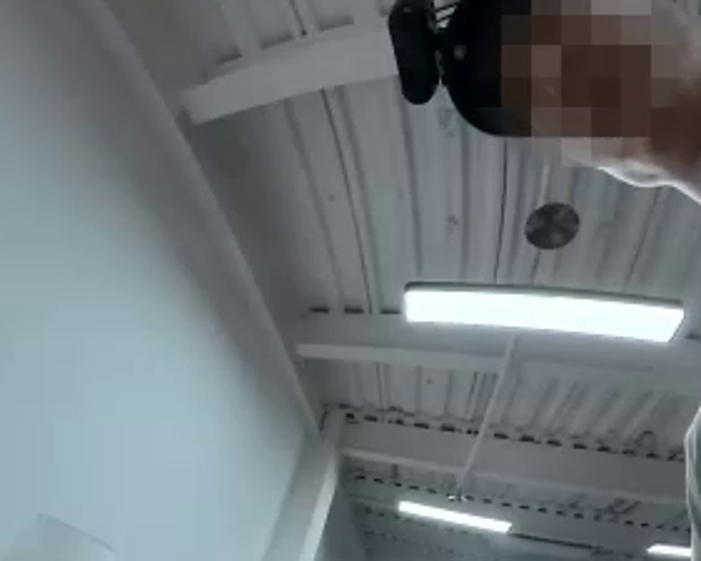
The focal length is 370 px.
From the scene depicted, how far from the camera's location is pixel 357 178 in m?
1.991

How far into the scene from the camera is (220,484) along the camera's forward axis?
1760 millimetres

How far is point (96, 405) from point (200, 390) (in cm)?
65.2

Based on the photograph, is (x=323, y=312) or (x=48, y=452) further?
(x=323, y=312)

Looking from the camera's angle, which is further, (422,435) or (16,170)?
(422,435)

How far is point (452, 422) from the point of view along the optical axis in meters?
3.331

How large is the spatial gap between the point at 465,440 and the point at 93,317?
3225 millimetres

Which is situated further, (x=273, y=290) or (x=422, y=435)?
(x=422, y=435)

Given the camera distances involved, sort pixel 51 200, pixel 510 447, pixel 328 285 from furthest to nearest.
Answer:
1. pixel 510 447
2. pixel 328 285
3. pixel 51 200

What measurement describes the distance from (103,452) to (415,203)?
1.834m

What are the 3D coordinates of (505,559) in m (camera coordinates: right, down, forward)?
(2.156, 3.087, 4.019)

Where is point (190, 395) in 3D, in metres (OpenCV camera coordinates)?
(-0.703, 0.514, 1.562)

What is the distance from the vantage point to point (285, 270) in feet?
8.046

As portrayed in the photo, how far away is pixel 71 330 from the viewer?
0.973 metres

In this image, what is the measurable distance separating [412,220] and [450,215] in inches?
7.37

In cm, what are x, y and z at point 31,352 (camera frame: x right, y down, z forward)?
(-90.8, 17.0, 81.6)

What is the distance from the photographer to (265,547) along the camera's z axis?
2.266 metres

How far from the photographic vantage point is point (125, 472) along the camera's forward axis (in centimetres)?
111.3

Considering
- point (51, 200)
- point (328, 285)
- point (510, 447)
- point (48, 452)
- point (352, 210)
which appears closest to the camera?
point (48, 452)

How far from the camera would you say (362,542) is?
13.899 feet

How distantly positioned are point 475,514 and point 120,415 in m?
3.972

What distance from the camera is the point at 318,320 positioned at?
2680 millimetres

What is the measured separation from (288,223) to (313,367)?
1292 mm
